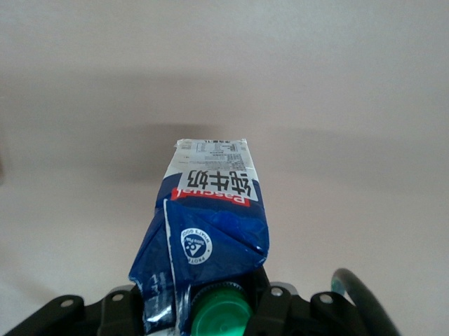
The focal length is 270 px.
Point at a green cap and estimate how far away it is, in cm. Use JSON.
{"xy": [222, 311], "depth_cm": 10.9}
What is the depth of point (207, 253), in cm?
11.3
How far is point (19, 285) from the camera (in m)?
0.609
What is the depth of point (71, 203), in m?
0.515
